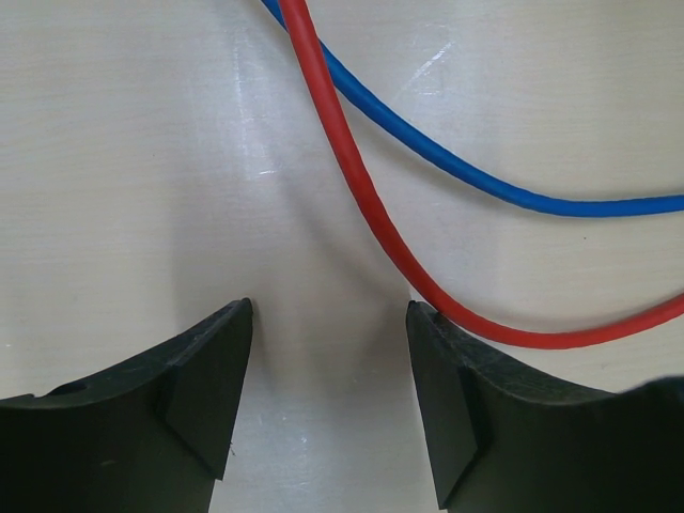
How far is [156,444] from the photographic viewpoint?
3.11 inches

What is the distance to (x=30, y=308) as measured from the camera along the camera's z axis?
0.482 feet

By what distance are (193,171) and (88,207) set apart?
0.127 feet

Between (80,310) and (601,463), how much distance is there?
0.160 meters

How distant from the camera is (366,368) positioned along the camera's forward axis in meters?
0.157

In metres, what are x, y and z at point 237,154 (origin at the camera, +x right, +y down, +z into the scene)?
(-0.037, -0.037, 0.145)

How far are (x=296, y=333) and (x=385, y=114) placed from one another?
0.270 feet

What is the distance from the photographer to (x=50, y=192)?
0.467 feet

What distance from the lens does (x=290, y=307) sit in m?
0.153

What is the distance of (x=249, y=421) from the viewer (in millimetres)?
157

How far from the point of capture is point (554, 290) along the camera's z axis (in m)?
0.157

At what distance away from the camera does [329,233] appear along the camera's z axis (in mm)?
150

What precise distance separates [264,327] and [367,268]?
0.142ft

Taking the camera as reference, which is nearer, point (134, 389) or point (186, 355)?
point (134, 389)

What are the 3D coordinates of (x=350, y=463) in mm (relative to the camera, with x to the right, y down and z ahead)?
(2, 78, 162)

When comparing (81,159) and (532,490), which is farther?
(81,159)

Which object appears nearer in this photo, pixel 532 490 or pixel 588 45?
pixel 532 490

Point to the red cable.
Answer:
[353, 182]
